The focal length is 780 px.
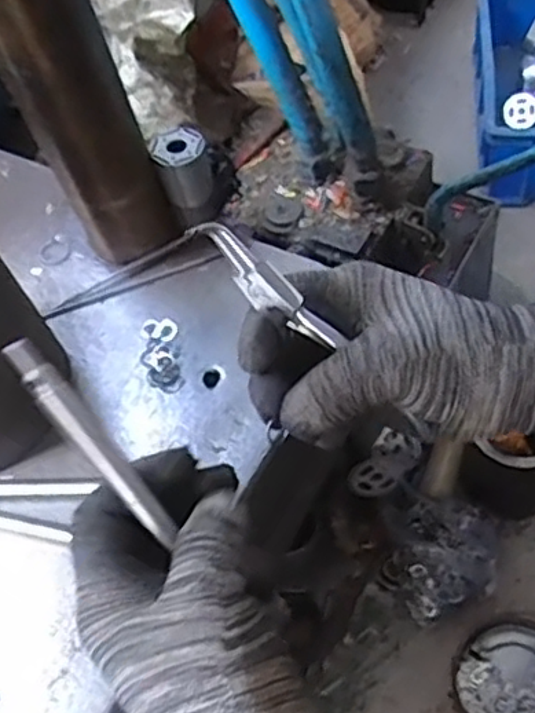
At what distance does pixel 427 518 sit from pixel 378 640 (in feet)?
0.476

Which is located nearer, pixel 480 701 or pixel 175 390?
pixel 175 390

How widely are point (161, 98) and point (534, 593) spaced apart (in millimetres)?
645

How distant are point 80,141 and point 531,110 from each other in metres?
0.800

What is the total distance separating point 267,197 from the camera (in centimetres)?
74.7

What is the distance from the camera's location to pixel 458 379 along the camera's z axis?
33.5 centimetres

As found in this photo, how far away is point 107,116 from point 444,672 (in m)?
0.632

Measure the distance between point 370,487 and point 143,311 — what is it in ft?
0.891

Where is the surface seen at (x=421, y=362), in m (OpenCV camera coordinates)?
(0.067, 0.003, 0.332)

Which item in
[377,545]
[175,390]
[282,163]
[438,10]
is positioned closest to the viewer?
[175,390]

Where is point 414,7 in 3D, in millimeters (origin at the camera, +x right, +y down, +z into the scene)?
(282, -656, 1466)

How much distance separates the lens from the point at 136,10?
744 mm

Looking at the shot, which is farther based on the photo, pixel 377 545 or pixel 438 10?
pixel 438 10

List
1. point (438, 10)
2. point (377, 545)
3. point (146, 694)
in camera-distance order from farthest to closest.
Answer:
point (438, 10) → point (377, 545) → point (146, 694)

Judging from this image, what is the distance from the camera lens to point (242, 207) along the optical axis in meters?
0.757

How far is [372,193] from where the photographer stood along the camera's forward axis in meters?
0.711

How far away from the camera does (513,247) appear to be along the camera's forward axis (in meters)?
1.097

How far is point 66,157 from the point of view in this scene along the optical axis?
1.745 ft

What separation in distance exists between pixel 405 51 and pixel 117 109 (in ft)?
3.427

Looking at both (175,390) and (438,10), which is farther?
(438,10)

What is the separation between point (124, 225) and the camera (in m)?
0.571

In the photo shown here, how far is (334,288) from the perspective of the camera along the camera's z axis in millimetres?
367

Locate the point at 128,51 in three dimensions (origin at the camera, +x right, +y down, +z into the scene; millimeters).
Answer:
(-119, -271, 733)
